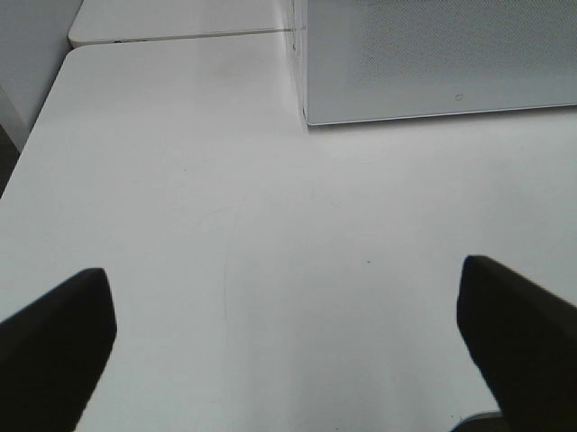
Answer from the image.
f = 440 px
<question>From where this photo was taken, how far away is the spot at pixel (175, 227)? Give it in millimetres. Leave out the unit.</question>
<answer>463</answer>
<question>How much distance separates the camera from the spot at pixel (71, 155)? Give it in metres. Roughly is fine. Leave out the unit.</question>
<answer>0.54</answer>
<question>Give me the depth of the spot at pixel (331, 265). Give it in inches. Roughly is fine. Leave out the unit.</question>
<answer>17</answer>
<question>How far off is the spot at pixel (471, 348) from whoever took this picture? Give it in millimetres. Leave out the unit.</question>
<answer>117</answer>
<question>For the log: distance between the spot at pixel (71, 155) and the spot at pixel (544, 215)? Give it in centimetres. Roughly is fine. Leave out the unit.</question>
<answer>53</answer>
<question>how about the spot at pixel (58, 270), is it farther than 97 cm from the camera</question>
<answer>No.</answer>
